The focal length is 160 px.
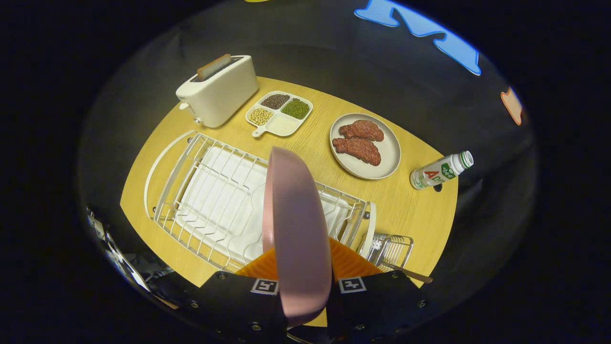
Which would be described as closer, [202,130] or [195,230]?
[195,230]

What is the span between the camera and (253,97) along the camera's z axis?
0.404m

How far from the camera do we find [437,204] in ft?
1.189

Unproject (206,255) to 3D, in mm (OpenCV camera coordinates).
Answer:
(-232, 198, 250)

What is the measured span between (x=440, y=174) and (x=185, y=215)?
0.586m

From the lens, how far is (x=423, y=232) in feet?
1.075

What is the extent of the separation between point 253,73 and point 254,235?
48.7cm

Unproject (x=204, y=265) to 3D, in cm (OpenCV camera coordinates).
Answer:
(-24.7, 23.2, 24.3)

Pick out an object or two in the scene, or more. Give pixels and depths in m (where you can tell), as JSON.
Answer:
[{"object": "smooth pink plate", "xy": [295, 229], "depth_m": 0.077}, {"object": "small wire basket", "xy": [393, 248]}, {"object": "spoon", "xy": [410, 273]}, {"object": "white wire dish rack", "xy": [210, 196]}]

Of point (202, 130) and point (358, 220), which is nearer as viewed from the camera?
point (358, 220)

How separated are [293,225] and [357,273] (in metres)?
0.054

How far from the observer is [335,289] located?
61 mm

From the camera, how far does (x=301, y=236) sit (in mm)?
75

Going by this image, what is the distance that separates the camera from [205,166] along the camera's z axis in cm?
30.5

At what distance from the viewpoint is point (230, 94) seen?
310 mm

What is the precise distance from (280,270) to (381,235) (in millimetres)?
262

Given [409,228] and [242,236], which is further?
[409,228]

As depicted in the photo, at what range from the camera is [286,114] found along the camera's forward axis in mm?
380
